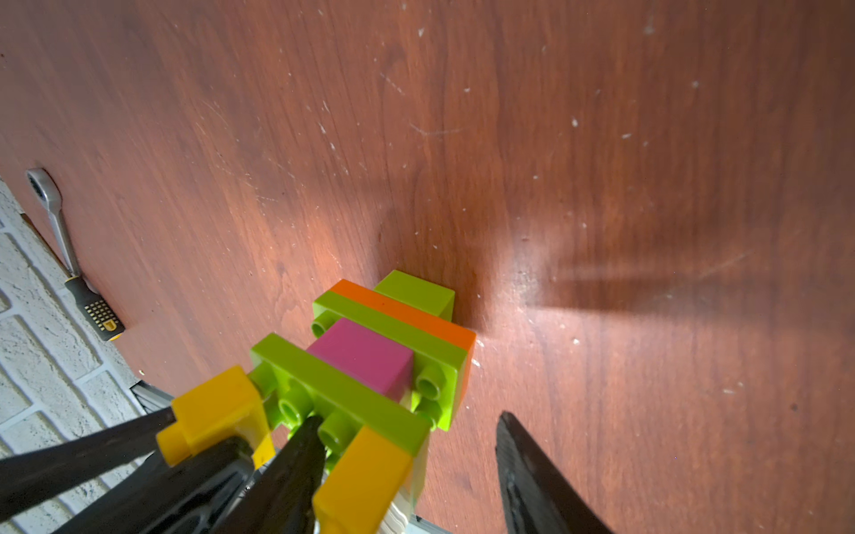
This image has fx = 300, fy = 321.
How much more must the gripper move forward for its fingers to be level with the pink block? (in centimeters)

1.5

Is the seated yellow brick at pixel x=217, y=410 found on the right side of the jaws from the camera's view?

no

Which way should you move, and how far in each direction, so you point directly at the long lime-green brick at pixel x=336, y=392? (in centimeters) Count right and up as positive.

(-2.2, +1.9)

